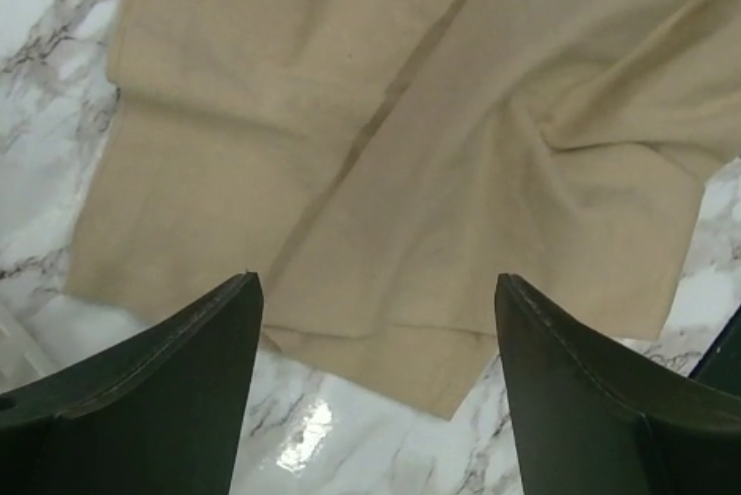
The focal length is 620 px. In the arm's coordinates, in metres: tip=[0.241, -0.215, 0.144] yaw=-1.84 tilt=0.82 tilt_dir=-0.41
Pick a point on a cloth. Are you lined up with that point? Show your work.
Cloth: pixel (428, 59)
Going straight down, the gripper lands at: (343, 238)
Gap right in the picture ~ 0.036 m
Gap up in the picture ~ 0.074 m
Picture right, in the arm's axes = (cos(yaw), sin(yaw)) = (cos(-1.84), sin(-1.84)) = (-0.266, -0.964)
Picture up, in the arm's axes = (-sin(yaw), cos(yaw)) = (0.964, -0.266)
Move = gap right * picture right + gap up * picture up = 0.036 * (-0.266, -0.964) + 0.074 * (0.964, -0.266) = (0.062, -0.054) m
Target = tip + move = (0.241, -0.215) + (0.062, -0.054) = (0.303, -0.269) m
Length of the move = sqrt(0.062**2 + (-0.054)**2) = 0.082 m
Lined up (within 0.02 m)? 0.082 >= 0.02, so no
